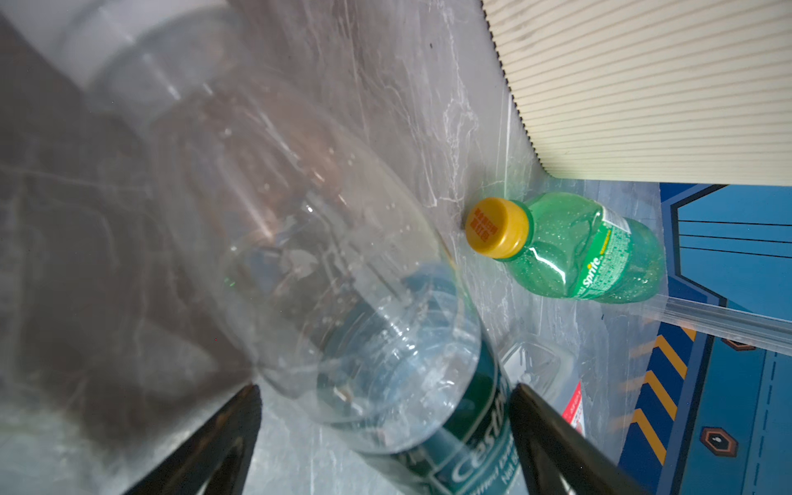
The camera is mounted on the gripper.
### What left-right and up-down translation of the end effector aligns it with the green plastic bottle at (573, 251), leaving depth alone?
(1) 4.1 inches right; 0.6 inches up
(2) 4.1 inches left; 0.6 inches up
(1) 4.1 inches right; 0.6 inches up

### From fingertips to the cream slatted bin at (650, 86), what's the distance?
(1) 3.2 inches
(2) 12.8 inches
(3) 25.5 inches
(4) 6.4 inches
(4) 6.4 inches

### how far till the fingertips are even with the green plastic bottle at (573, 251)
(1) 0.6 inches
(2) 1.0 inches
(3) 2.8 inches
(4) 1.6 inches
(3) 2.8 inches

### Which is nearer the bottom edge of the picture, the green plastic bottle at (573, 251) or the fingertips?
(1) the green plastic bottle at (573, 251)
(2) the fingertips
(2) the fingertips

